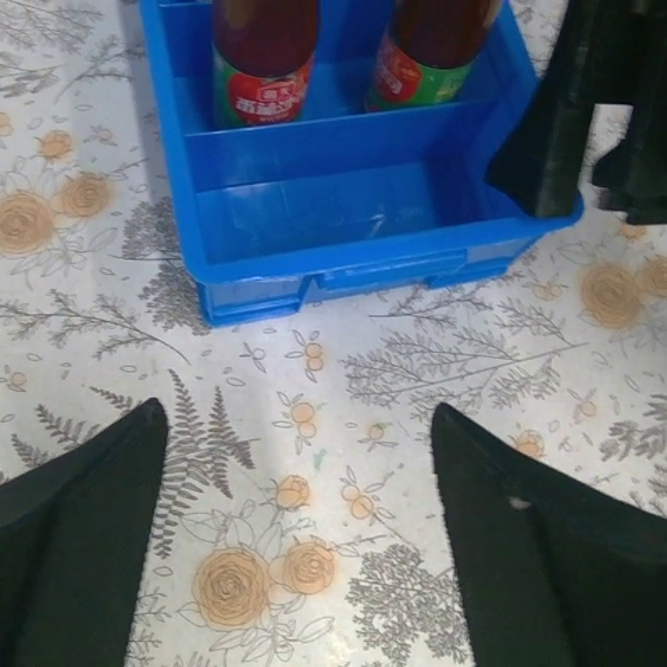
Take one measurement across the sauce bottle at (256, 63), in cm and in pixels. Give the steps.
Actual size ~ 4.9 cm
Endpoints: (214, 63), (311, 63)
Size in the image = 311 - 214 = 97 px
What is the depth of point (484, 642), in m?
0.105
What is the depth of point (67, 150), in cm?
36.2
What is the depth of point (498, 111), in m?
0.331
